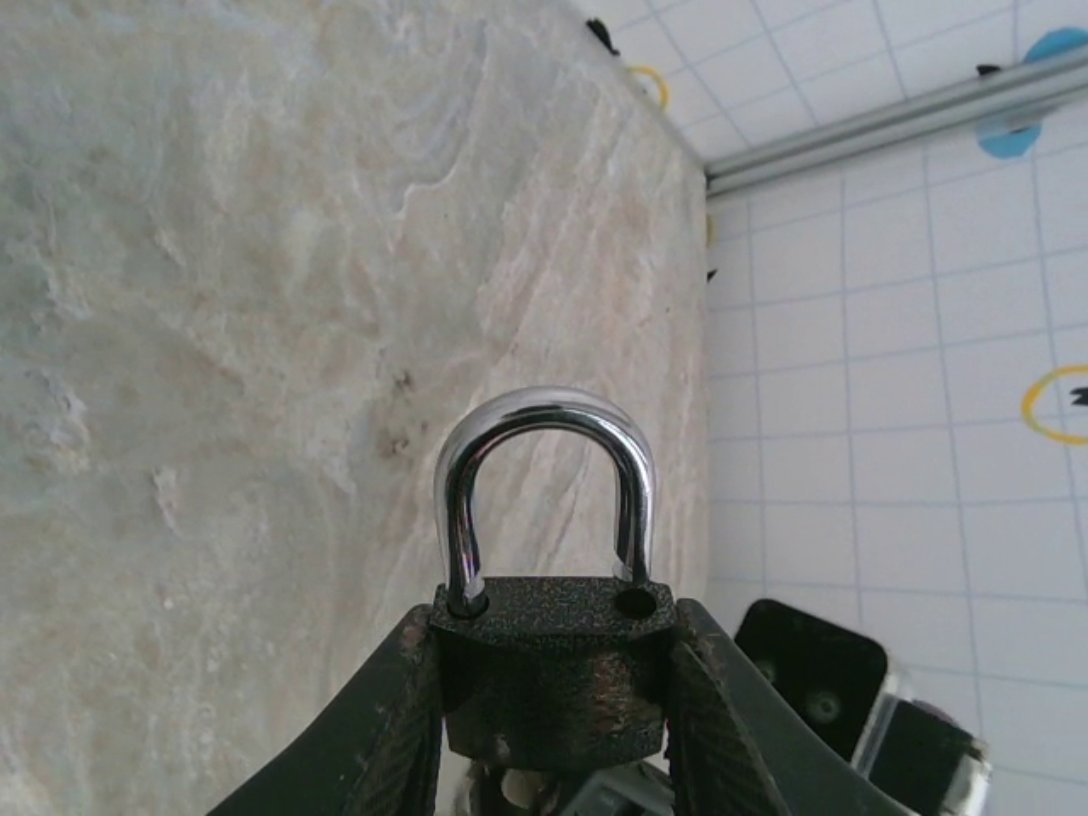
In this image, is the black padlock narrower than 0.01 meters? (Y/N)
N.

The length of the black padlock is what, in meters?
It's 0.053 meters long.

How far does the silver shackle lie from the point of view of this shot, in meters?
I'd say 0.091 meters.

